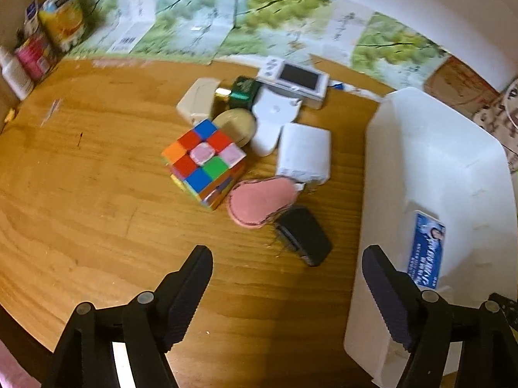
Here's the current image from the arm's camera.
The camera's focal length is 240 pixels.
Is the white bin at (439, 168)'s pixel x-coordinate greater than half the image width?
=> yes
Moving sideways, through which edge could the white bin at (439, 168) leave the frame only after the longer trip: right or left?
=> left
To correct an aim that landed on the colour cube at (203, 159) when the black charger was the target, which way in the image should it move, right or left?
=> right
